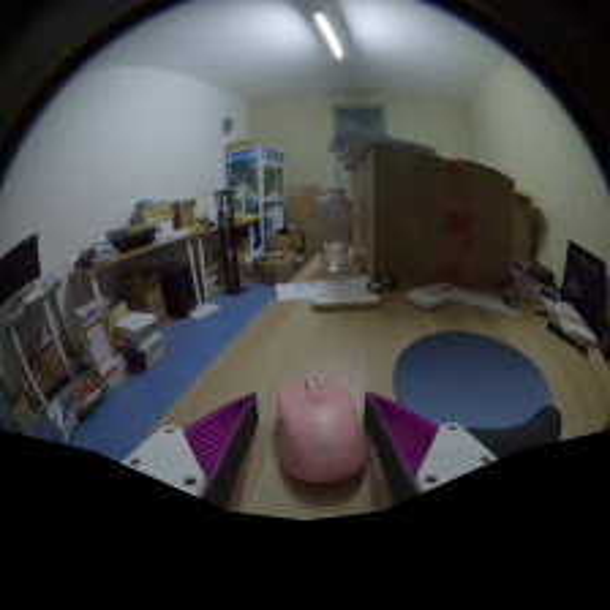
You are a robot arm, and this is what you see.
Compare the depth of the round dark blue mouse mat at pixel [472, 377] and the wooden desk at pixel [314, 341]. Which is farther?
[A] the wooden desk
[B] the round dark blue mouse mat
A

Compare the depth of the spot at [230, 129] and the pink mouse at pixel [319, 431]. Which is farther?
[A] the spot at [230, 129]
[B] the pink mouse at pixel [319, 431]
A

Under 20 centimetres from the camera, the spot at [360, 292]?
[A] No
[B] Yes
A

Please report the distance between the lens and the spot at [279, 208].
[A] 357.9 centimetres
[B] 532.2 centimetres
A

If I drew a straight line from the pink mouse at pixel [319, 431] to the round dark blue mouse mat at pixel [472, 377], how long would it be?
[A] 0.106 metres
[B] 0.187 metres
B

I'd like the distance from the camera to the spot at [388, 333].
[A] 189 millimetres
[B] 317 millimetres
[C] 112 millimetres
B

